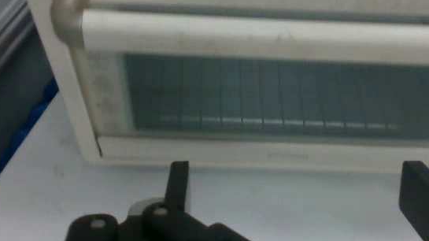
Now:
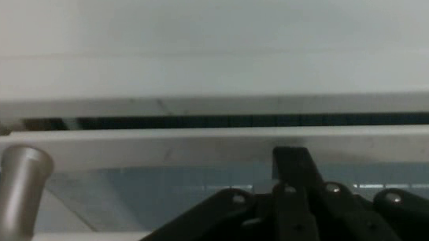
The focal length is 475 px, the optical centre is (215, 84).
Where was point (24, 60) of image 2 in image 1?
out of view
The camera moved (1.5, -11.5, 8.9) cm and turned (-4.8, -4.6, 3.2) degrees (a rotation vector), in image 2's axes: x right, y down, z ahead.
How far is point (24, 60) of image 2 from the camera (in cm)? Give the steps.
In image 1: out of view, so can't triangulate
Estimated depth ~ 20.9 cm
